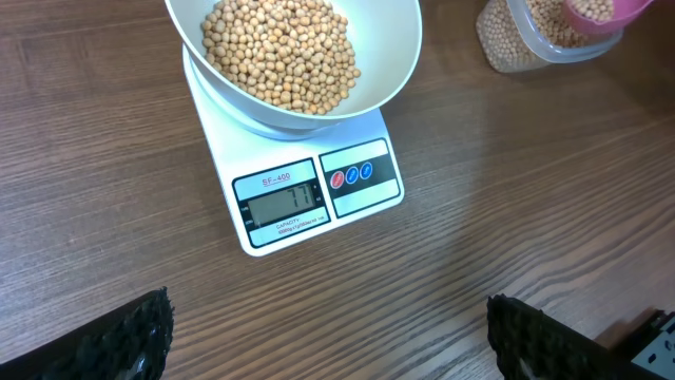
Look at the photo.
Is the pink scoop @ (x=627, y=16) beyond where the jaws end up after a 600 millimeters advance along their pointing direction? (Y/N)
N
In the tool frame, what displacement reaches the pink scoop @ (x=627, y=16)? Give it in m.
0.265 meters right, 0.079 meters up, 0.280 meters forward
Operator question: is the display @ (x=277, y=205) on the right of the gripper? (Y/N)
N
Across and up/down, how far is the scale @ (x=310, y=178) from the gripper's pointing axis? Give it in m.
0.023 meters left, 0.042 meters down
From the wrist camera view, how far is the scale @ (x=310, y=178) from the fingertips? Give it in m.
Approximately 0.191 meters
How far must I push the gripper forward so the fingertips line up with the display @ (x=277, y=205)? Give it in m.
Approximately 0.165 meters
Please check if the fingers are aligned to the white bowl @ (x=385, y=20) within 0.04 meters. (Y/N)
N
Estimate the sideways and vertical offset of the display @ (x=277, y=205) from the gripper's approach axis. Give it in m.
0.047 meters left, 0.056 meters down
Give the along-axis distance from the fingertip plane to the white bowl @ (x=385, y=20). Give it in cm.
Approximately 22.5 centimeters
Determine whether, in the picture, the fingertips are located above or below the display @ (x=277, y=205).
Below
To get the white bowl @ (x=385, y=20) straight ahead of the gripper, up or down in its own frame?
Up
